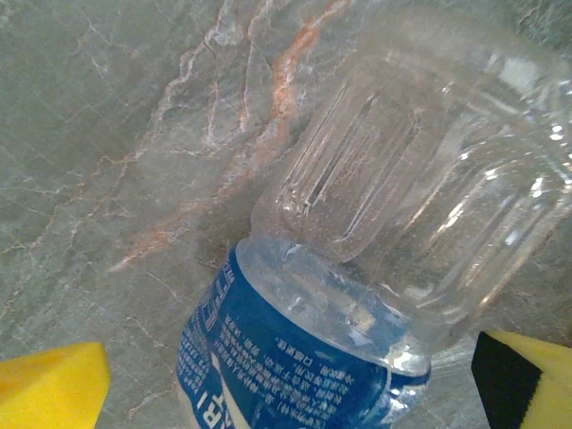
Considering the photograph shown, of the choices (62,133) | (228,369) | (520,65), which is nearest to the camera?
(228,369)

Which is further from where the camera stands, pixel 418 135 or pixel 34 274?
pixel 34 274

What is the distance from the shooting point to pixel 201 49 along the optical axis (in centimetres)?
13.1

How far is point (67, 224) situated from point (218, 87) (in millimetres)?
83

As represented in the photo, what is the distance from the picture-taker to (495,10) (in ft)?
0.389

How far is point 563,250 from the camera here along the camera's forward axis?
131 millimetres

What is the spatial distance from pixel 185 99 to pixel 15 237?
94 millimetres

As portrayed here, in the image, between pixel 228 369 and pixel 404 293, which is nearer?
pixel 228 369

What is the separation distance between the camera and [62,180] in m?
0.147

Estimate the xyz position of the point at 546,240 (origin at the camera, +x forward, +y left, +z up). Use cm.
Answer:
(13.1, -9.2, -0.9)

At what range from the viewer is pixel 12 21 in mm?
136

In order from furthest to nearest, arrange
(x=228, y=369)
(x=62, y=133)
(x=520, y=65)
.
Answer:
(x=62, y=133), (x=520, y=65), (x=228, y=369)

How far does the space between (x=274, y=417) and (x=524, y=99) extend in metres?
0.124

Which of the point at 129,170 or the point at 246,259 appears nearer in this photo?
the point at 246,259

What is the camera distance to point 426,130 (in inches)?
5.05

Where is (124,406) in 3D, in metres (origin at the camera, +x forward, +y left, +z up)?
(0.165, 0.072, -0.086)

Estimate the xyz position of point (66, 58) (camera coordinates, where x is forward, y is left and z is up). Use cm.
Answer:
(13.7, 8.2, 5.8)

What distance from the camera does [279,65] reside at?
129 mm

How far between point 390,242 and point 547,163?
0.194 ft

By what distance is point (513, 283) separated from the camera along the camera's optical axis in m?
0.136

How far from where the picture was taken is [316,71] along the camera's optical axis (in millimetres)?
128

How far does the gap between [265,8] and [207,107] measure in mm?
39

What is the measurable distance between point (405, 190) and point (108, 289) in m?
0.125
